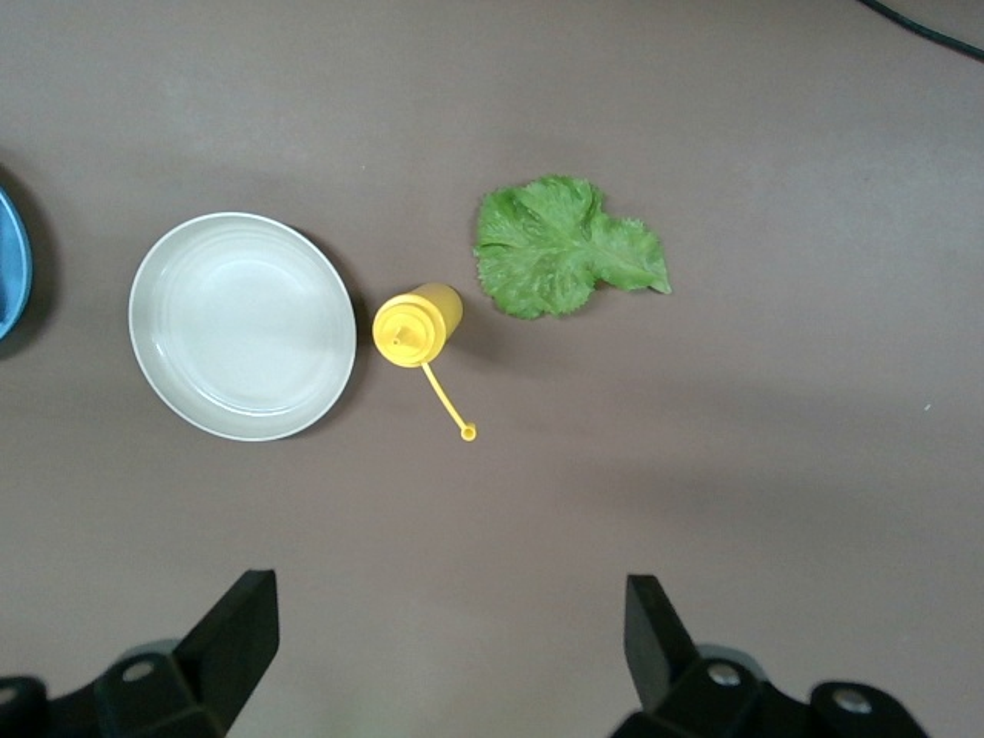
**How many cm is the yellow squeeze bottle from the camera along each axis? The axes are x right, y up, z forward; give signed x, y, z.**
(-5.0, 3.0, 37.3)

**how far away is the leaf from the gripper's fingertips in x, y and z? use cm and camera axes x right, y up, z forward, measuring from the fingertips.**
(5.4, 16.5, 33.0)

